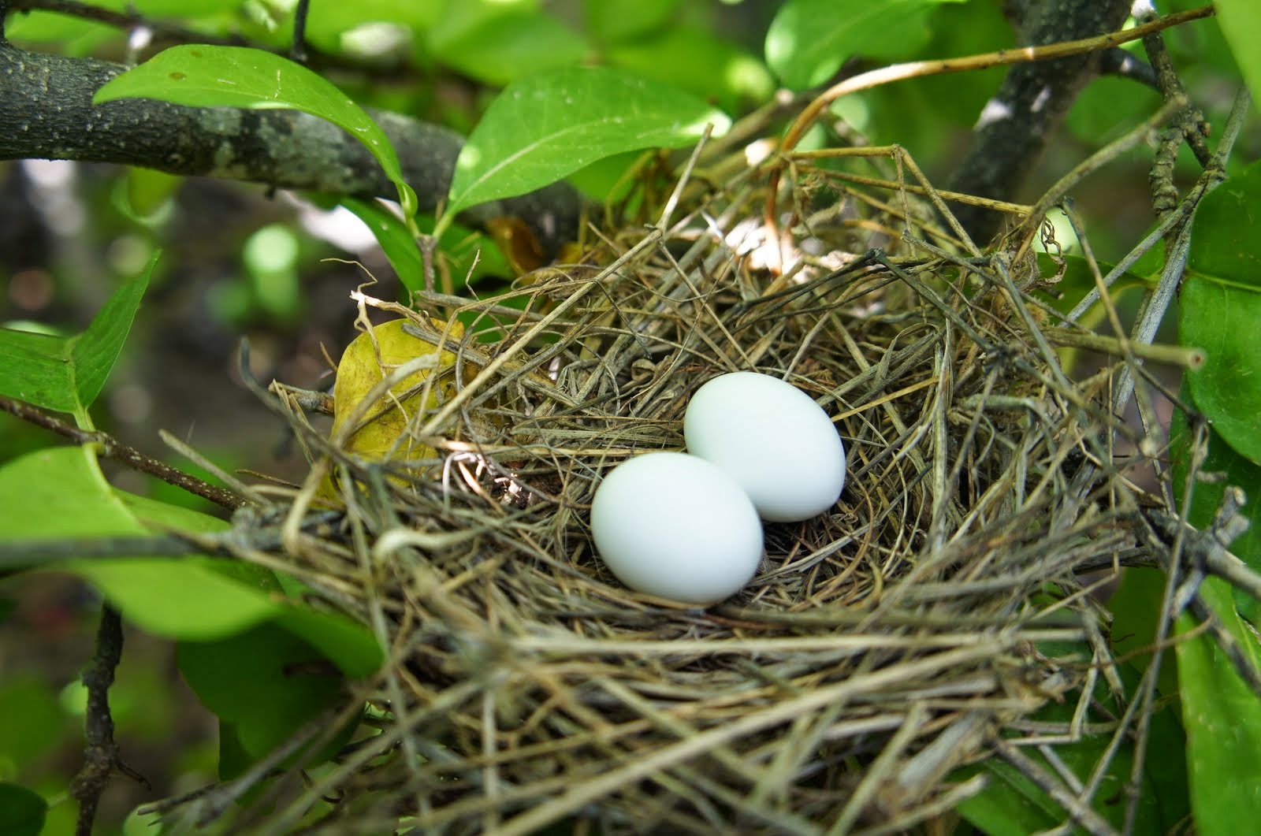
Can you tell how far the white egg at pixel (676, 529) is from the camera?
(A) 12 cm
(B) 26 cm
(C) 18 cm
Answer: C
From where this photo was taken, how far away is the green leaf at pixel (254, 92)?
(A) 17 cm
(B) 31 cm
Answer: A
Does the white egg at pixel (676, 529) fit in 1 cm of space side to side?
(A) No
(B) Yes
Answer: A
